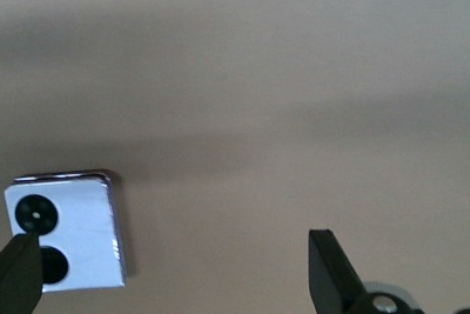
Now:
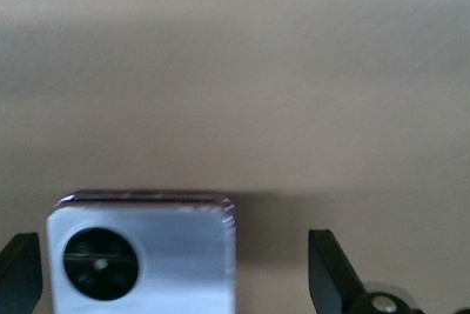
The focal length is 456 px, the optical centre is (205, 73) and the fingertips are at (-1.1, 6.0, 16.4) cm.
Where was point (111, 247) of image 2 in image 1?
[40, 205]
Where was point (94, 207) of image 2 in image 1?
[31, 183]
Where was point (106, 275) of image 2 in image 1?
[41, 221]
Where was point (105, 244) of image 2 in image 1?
[36, 203]
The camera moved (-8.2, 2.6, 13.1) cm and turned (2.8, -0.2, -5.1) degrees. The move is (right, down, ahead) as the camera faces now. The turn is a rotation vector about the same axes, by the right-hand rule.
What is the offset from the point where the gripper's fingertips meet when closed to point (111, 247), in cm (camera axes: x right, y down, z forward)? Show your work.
In image 1: (40, 205)
Lens distortion: small
Corrected for the turn = (40, 205) rotated by (-2.8, 0.2, 5.1) degrees = (27, 214)
Shift in x = 27 - 111 = -84 px
Pixels from centre = 27 - 205 = -178 px
Depth = (focal length * move right - pixels from centre * move ahead) / shift = (456 * (-8.2) - (-178) * 13.1) / (-84) = (-3739.2 - (-2331.8)) / (-84) = -1407.4 / (-84) = 16.8 cm
Right of the camera = (x - centre x) * depth / focal length = (111 - 205) * 16.8 / 456 = -3.5 cm
Down from the camera = (y - centre y) * depth / focal length = (247 - 73) * 16.8 / 456 = 6.4 cm
From the fingertips = (right, down, depth) - fingertips = (-3.5, 6.4, 16.8) - (-1.1, 6.0, 16.4) = (-2.4, 0.4, 0.4) cm
If I closed now, would that point be between the fingertips? maybe
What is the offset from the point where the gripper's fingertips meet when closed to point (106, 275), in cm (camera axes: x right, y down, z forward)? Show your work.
In image 1: (41, 221)
Lens distortion: small
Corrected for the turn = (41, 221) rotated by (-2.8, 0.2, 5.1) degrees = (26, 230)
Shift in x = 26 - 106 = -80 px
Pixels from centre = 26 - 205 = -179 px
Depth = (focal length * move right - pixels from centre * move ahead) / shift = (456 * (-8.2) - (-179) * 13.1) / (-80) = (-3739.2 - (-2344.9)) / (-80) = -1394.3 / (-80) = 17.4 cm
Right of the camera = (x - centre x) * depth / focal length = (106 - 205) * 17.4 / 456 = -3.8 cm
Down from the camera = (y - centre y) * depth / focal length = (275 - 73) * 17.4 / 456 = 7.7 cm
From the fingertips = (right, down, depth) - fingertips = (-3.8, 7.7, 17.4) - (-1.1, 6.0, 16.4) = (-2.7, 1.7, 1.0) cm
If I closed now, would that point be between the fingertips? no
